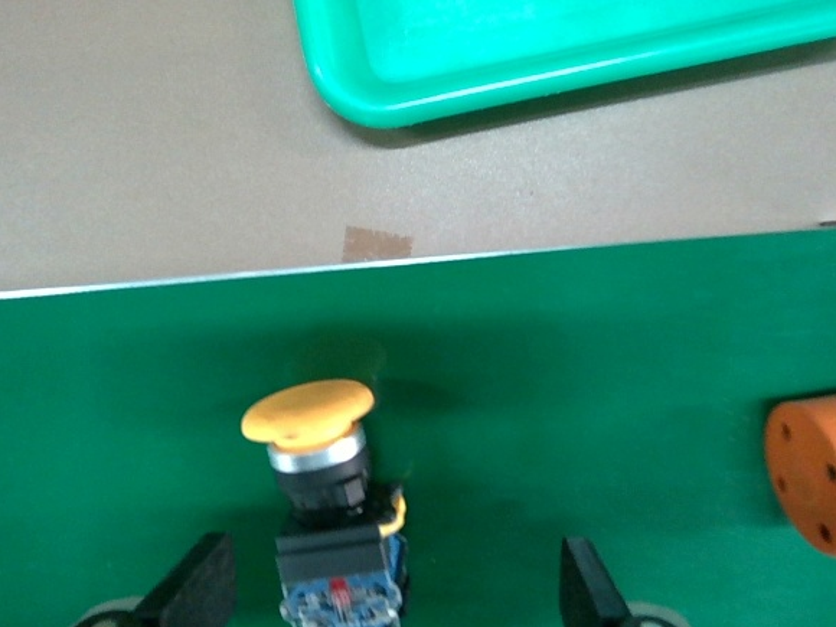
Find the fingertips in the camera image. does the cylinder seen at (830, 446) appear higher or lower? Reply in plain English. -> The cylinder seen at (830, 446) is higher in the camera image.
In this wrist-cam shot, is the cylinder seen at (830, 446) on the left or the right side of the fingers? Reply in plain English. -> The cylinder seen at (830, 446) lies to the gripper's right.
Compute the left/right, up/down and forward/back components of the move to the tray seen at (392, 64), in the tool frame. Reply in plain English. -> In the end effector's own frame, reaching the tray seen at (392, 64) takes a move of 7 millimeters to the left, 168 millimeters up and 85 millimeters forward.
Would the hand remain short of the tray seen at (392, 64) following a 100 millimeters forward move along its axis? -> no
